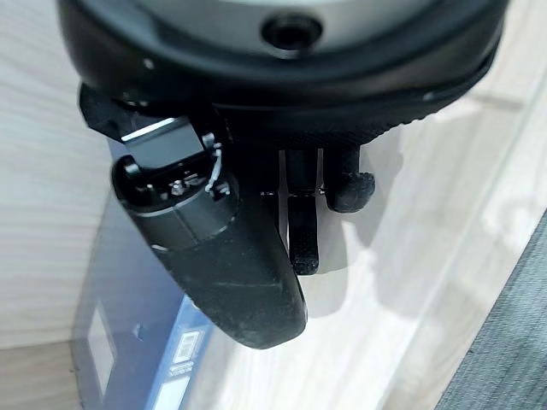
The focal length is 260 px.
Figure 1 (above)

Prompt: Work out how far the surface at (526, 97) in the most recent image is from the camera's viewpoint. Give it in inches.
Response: 3.2

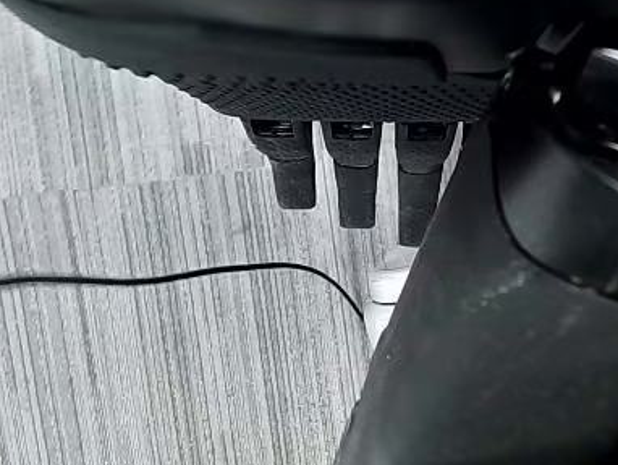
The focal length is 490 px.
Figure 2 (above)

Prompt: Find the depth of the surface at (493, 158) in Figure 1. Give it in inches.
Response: 3.4

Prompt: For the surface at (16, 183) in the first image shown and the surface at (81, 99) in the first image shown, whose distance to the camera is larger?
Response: surface at (16, 183) in the first image shown

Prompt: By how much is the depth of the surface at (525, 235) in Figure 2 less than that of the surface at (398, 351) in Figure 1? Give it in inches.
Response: 1.5

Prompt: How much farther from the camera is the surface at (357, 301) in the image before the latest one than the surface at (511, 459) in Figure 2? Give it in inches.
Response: 1.3

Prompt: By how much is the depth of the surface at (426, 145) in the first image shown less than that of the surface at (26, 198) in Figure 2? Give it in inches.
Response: 24.6

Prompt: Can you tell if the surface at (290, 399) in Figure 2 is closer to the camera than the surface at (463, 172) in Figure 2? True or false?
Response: False.

